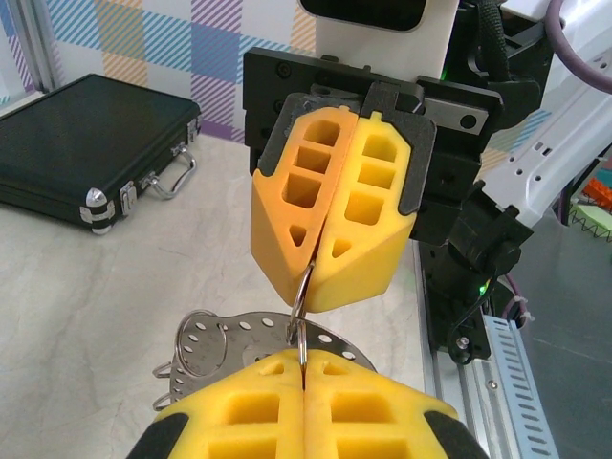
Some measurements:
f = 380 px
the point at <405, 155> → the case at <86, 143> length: 0.491 m
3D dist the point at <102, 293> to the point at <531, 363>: 0.495 m
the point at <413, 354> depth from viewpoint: 0.418 m
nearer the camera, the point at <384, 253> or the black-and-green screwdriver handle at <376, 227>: not visible
